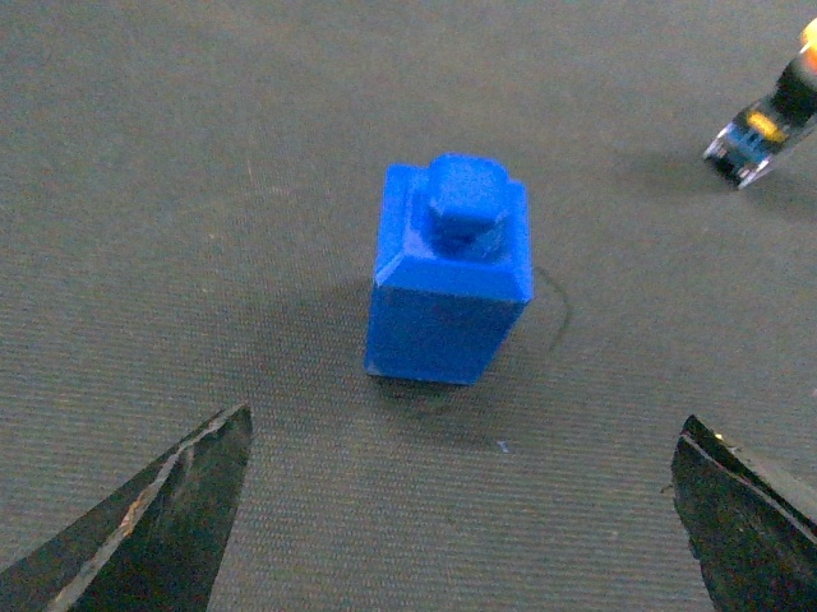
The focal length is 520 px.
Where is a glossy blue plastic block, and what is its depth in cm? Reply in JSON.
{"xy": [452, 290], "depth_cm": 15.0}
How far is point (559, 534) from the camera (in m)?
0.193
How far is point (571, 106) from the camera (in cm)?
32.6
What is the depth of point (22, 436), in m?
0.180
